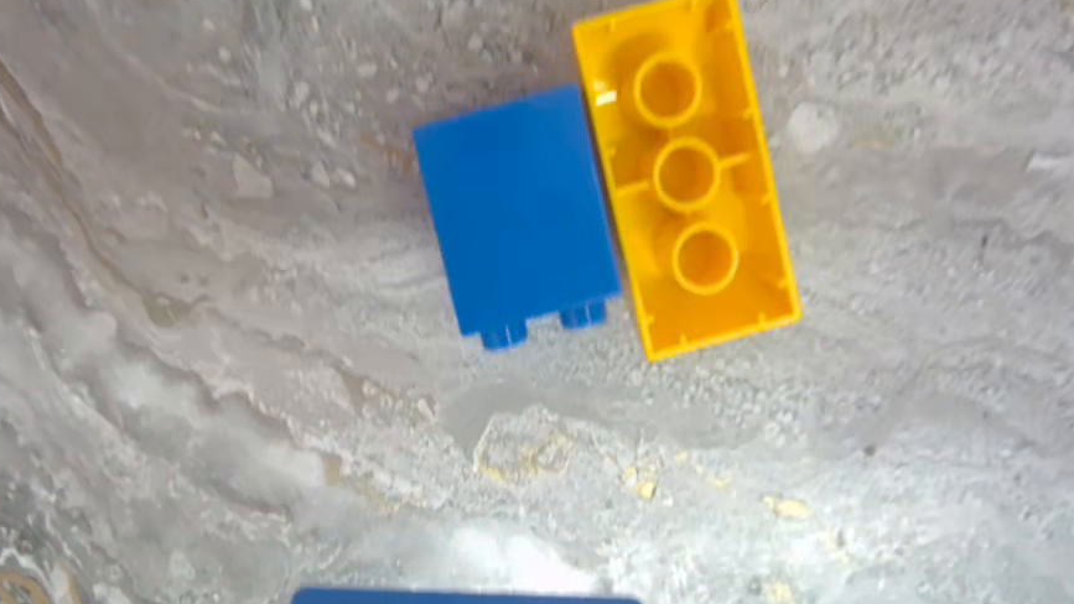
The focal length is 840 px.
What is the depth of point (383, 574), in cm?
19.7
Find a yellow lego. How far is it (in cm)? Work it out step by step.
Location: (667, 77)
Endpoints: (651, 3), (727, 340)
Apparent size = sqrt((727 - 651)^2 + (340 - 3)^2) = 345 px
Actual size: about 6.4 cm
Depth = focal length * actual size / apparent size = 840 * 6.4 / 345 = 15.6 cm
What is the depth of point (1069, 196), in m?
0.187
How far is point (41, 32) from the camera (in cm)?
18.2
